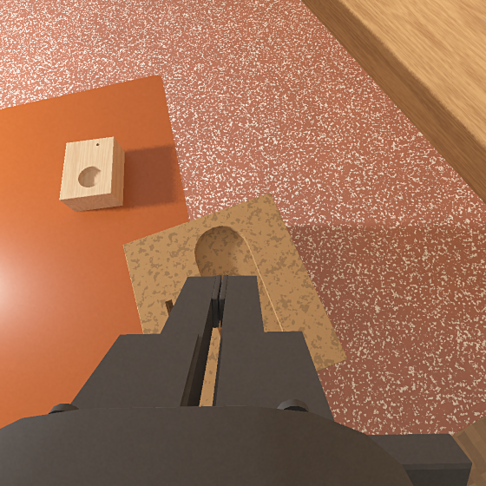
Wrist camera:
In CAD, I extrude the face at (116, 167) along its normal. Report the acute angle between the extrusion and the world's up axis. 89 deg
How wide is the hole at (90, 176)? 3.0 centimeters
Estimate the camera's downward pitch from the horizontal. 69 deg
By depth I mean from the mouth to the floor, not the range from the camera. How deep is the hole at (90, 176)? 0.8 centimeters
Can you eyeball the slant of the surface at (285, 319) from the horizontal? 0 deg
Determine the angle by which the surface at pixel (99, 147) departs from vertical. 89 deg
